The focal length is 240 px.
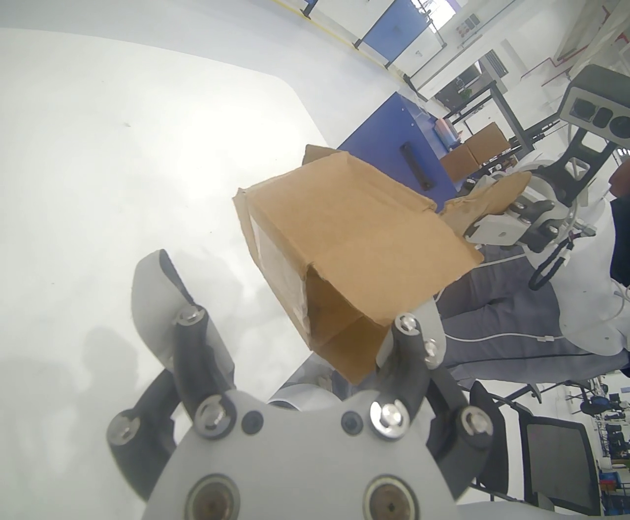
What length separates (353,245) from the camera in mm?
109

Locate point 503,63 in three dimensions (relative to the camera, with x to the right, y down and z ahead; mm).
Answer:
(4272, -4251, 4601)

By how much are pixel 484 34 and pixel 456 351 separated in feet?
20.426

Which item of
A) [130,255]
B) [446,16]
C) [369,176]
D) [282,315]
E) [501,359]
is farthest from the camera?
[446,16]

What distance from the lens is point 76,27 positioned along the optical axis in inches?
40.49

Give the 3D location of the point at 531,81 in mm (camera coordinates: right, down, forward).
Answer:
(4761, -3751, 4438)

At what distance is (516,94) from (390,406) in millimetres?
7411

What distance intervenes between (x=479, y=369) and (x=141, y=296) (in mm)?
761

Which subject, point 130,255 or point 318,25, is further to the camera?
point 318,25

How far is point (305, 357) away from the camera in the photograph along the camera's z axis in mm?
351

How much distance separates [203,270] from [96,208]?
5.36 inches

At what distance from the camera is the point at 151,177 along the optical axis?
0.308 m

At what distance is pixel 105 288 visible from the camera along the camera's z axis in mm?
234

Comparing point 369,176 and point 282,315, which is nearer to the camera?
point 369,176

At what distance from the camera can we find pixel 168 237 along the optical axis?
293mm

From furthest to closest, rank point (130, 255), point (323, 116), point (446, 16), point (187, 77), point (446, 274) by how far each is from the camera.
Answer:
point (446, 16)
point (323, 116)
point (187, 77)
point (130, 255)
point (446, 274)

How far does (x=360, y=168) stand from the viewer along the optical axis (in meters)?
0.144

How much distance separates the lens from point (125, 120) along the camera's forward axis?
0.313 meters

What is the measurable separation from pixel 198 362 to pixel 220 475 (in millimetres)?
30

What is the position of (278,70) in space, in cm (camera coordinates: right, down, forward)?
(-25.2, -171.3, 207.0)

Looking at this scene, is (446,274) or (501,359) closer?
(446,274)

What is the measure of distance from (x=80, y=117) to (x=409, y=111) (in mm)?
689

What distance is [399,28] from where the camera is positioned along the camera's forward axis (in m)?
3.736
